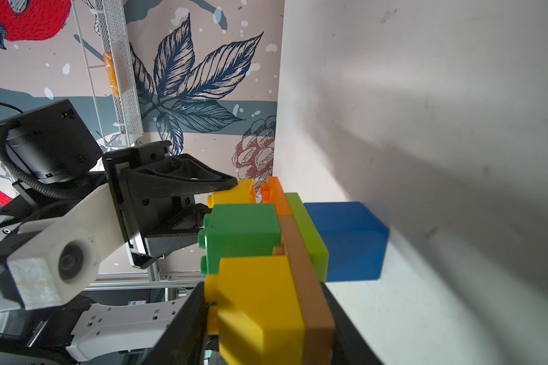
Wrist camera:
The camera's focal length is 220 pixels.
To get my fingers lined up with the green brick @ (315, 246), which way and how far do I move sideways? 23 mm right
How far is the green brick @ (315, 246) from the tool's pointing line, up or down, in the wrist camera image? 19 mm up
Starting from the current fingertip position, how should the arm move in the gripper frame to reach the small square blue plastic brick @ (354, 234)? 48 mm right; 10 mm up; 23 mm forward
Along the approach direction, how far is the green brick @ (315, 246) past the fingertips? 6 mm
